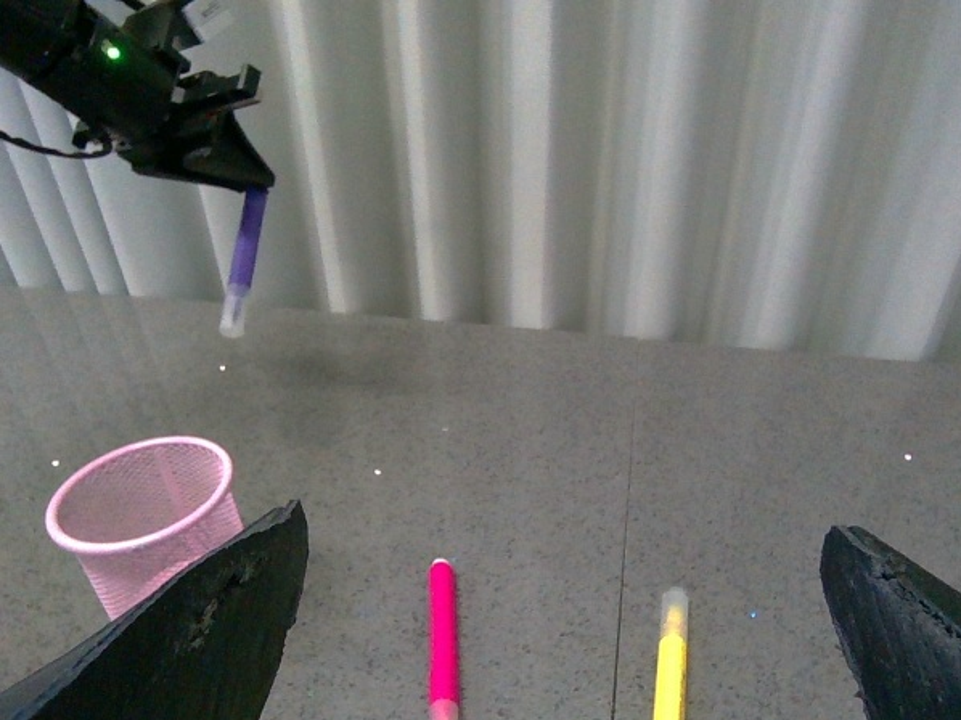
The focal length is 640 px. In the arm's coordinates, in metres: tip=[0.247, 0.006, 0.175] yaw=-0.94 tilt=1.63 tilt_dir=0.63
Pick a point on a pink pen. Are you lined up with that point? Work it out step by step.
Pink pen: at (444, 675)
Going straight down, the gripper lands: below the picture
Offset right in the picture ≈ -0.050 m
Offset up in the picture ≈ 0.148 m
Picture right, in the arm's axes = (cos(yaw), sin(yaw)) = (cos(-0.94), sin(-0.94)) = (0.590, -0.808)
Picture up, in the arm's axes = (-sin(yaw), cos(yaw)) = (0.808, 0.590)
Move = offset right · picture right + offset up · picture up = -0.050 · (0.590, -0.808) + 0.148 · (0.808, 0.590) = (0.090, 0.128) m
Goal = tip + move = (0.247, 0.006) + (0.090, 0.128) = (0.337, 0.134) m
Distance to move = √(0.090² + 0.128²) = 0.156 m
Lined up (within 0.02 m)? 0.156 ≥ 0.02, so no
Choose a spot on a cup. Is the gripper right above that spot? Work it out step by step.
Cup: at (145, 510)
Going straight down, the gripper lands: below the picture
Offset right in the picture ≈ -0.223 m
Offset up in the picture ≈ 0.214 m
Picture right, in the arm's axes = (cos(yaw), sin(yaw)) = (cos(-0.94), sin(-0.94)) = (0.590, -0.808)
Picture up, in the arm's axes = (-sin(yaw), cos(yaw)) = (0.808, 0.590)
Move = offset right · picture right + offset up · picture up = -0.223 · (0.590, -0.808) + 0.214 · (0.808, 0.590) = (0.041, 0.306) m
Goal = tip + move = (0.247, 0.006) + (0.041, 0.306) = (0.288, 0.312) m
Distance to move = √(0.041² + 0.306²) = 0.309 m
Lined up (within 0.02 m)? 0.309 ≥ 0.02, so no
